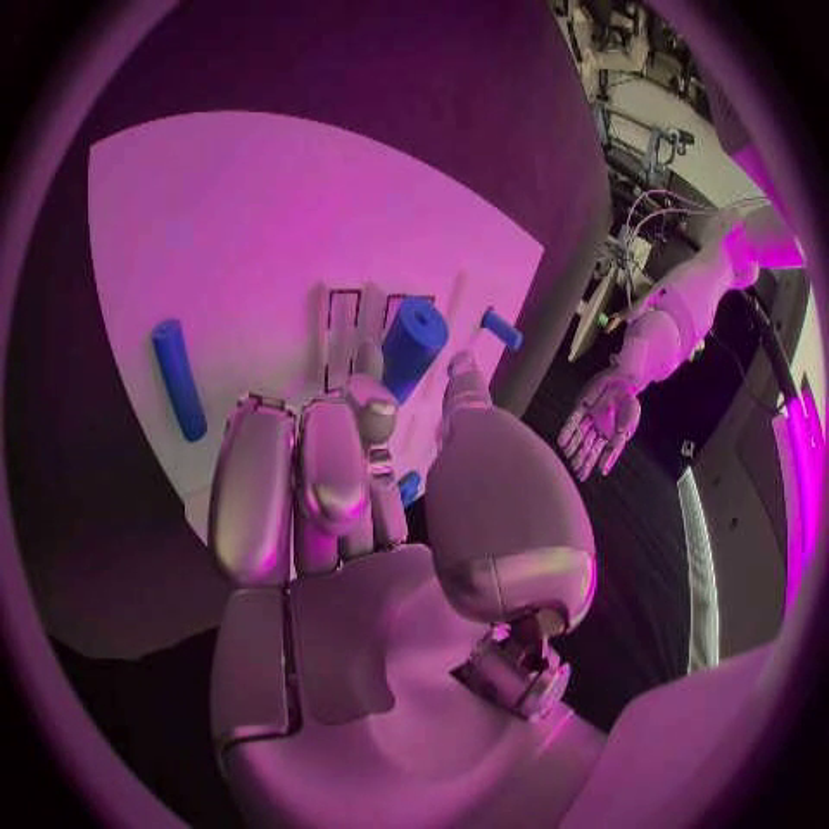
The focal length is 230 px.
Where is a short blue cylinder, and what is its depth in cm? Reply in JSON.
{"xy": [411, 341], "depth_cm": 12.2}
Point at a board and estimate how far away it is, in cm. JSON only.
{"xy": [242, 206], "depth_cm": 6.3}
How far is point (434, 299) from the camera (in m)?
0.16
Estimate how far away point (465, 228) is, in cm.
14.0
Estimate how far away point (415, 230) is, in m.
0.12
